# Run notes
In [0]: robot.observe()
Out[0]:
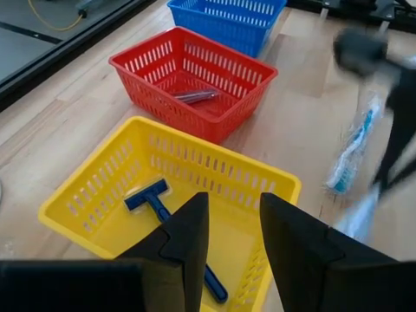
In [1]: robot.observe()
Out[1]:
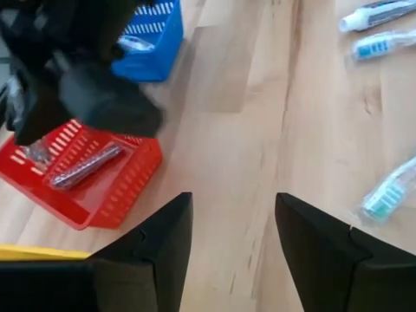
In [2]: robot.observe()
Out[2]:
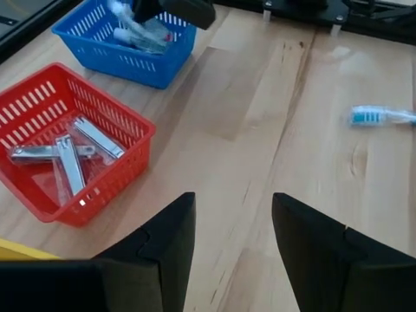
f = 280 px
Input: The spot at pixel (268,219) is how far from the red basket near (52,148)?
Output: Between the red basket near (52,148) and the spot at pixel (268,219), the distance is 8.7in.
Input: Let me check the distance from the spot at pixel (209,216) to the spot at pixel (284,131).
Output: The actual distance between the spot at pixel (209,216) and the spot at pixel (284,131) is close to 5.2in.
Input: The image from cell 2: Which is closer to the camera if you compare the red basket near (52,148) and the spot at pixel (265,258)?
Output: For the red basket near (52,148) versus the spot at pixel (265,258), closer to the camera is the spot at pixel (265,258).
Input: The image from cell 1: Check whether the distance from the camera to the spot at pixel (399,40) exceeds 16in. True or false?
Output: False.
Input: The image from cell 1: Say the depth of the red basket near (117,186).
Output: The camera is separated from the red basket near (117,186) by 9.4in.
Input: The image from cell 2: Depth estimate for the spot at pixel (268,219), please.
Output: The spot at pixel (268,219) has a depth from the camera of 10.1in.
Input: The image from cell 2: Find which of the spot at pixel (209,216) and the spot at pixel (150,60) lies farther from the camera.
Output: Of the spot at pixel (209,216) and the spot at pixel (150,60), the one farther from the camera is the spot at pixel (150,60).
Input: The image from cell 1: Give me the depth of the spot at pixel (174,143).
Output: The spot at pixel (174,143) is at a depth of 12.2in.
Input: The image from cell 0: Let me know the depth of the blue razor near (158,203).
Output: The estimated depth of the blue razor near (158,203) from the camera is 9.3in.
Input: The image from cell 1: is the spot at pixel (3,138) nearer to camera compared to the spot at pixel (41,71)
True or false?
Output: False.
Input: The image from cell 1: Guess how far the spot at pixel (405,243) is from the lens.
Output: Along the camera's viewing axis, the spot at pixel (405,243) is 8.2in out.
